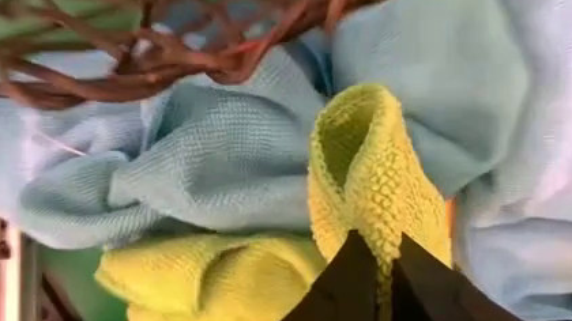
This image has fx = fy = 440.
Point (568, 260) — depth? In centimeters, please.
22.6
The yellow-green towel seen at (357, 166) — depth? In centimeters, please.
10.4
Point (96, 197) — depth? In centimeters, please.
20.7
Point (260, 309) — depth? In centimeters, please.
17.6
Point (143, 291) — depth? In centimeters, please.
18.5
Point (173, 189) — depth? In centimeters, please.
16.6
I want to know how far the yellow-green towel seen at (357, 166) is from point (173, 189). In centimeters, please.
8.5
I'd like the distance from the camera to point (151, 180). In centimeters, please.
16.9
